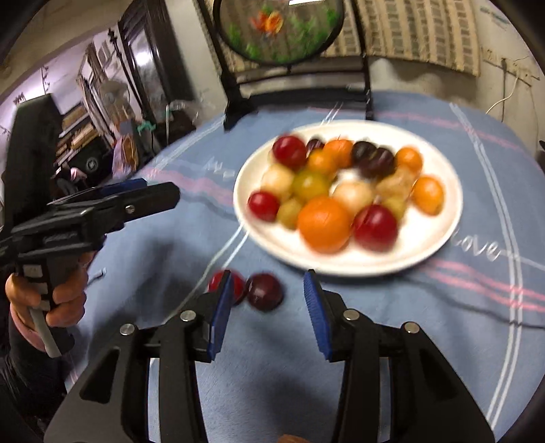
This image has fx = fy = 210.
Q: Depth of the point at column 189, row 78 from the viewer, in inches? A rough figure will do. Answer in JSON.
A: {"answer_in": 49}
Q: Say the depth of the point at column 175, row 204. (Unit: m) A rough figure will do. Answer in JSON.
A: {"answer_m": 0.13}
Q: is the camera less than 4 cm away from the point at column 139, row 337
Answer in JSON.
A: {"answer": false}
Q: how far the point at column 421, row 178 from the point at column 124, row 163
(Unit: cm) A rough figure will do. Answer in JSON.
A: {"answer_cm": 222}
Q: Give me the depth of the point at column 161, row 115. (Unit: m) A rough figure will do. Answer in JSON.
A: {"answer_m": 1.41}
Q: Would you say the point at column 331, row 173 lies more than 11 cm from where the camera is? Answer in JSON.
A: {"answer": true}
